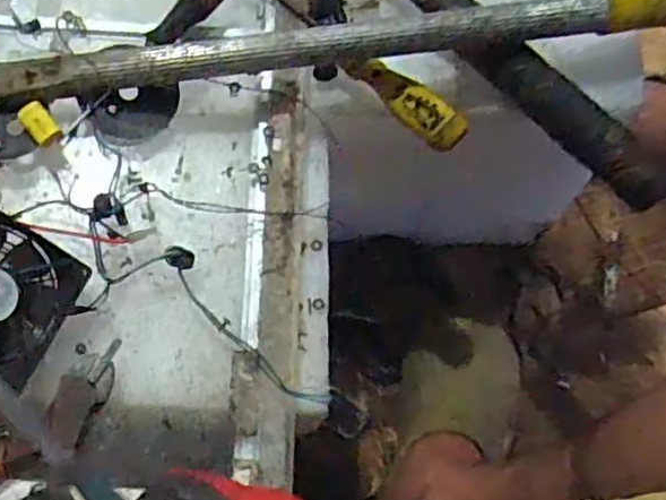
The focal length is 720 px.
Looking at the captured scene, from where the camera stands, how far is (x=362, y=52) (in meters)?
0.491

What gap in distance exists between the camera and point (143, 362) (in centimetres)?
44.3

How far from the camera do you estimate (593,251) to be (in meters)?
0.817

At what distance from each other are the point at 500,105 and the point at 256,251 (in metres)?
0.200

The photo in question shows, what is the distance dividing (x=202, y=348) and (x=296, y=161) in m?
0.148

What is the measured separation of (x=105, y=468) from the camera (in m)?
0.416

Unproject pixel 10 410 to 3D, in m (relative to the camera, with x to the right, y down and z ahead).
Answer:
(-0.197, 0.098, 0.405)

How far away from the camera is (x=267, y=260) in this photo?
1.572 feet

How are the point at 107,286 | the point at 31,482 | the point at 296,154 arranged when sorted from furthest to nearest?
the point at 296,154
the point at 107,286
the point at 31,482

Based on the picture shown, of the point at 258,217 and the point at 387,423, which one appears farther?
the point at 387,423

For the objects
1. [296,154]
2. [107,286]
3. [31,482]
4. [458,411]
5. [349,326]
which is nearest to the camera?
[31,482]

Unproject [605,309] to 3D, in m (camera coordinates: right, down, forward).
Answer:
(0.270, 0.063, 0.814)

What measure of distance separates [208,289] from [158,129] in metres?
0.121

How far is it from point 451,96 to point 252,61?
0.150m

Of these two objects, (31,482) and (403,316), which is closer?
(31,482)

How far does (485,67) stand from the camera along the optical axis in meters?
0.537

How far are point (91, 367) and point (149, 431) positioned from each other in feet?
0.179

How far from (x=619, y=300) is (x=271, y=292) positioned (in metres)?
0.481

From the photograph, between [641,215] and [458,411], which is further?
[641,215]

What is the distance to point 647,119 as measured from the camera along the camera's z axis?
2.835 feet

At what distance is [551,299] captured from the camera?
2.608 feet

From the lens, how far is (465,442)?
0.666 meters

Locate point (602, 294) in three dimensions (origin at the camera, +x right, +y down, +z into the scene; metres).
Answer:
(0.266, 0.048, 0.814)
